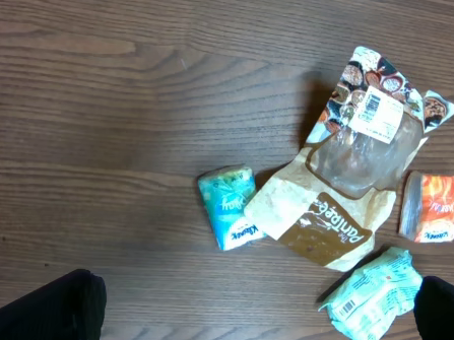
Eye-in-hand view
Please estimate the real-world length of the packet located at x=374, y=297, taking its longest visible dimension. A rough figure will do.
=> roughly 11 cm
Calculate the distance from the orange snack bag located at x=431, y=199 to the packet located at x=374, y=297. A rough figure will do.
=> roughly 12 cm
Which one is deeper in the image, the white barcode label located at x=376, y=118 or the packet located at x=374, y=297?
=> the packet
